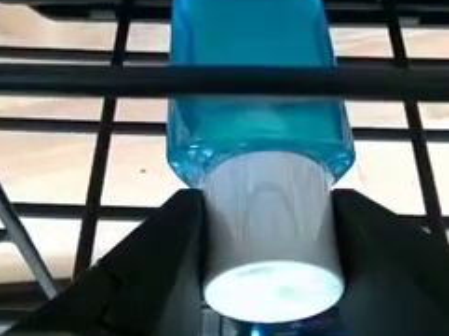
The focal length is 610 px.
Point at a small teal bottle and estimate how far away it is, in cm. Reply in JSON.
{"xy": [261, 152], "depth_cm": 10.0}
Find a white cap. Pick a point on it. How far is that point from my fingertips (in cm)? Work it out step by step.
Where the fingertips would meet: pixel (265, 210), depth ≈ 11.0 cm
White cap: pixel (272, 266), depth ≈ 8.7 cm
Forward = object depth − fingertip depth = 8.7 − 11.0 = -2.3 cm
Right of the fingertips ≈ -0.1 cm
Down from the fingertips ≈ 0.4 cm
Distance = √(forward² + right² + down²) = √((-2.3)² + (-0.1)² + 0.4²) = 2.3 cm
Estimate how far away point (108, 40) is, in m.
0.197
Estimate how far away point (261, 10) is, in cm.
12.2
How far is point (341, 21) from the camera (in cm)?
16.9
